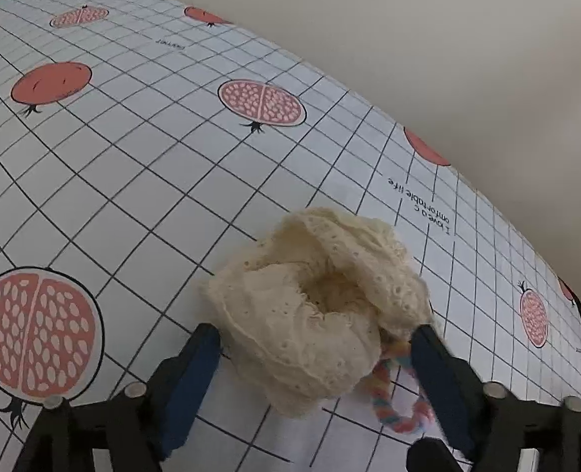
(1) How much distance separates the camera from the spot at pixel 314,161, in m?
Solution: Depth: 0.208 metres.
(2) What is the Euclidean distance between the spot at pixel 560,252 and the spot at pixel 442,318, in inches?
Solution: It comes to 15.1 inches.
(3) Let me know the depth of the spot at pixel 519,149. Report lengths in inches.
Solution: 12.2 inches from the camera.
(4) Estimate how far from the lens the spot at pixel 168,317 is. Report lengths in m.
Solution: Around 0.120 metres.
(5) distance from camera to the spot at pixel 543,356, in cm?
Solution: I'd say 20.5 centimetres.
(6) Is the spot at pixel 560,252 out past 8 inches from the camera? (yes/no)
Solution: Yes
